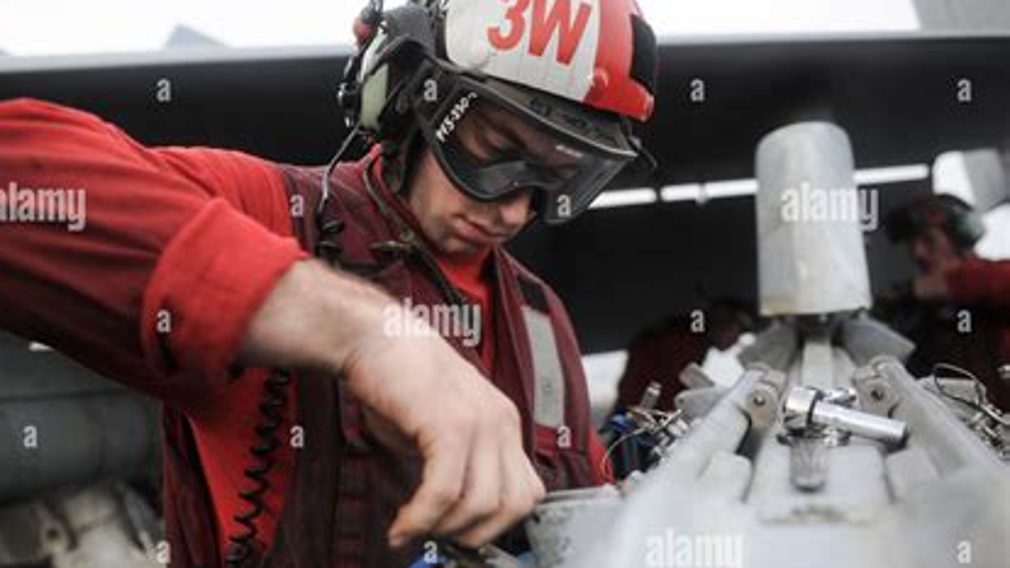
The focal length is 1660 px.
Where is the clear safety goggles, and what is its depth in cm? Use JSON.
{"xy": [520, 142], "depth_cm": 137.4}
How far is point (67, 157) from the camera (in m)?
1.048
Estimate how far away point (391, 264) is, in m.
1.345
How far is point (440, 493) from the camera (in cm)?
95.0
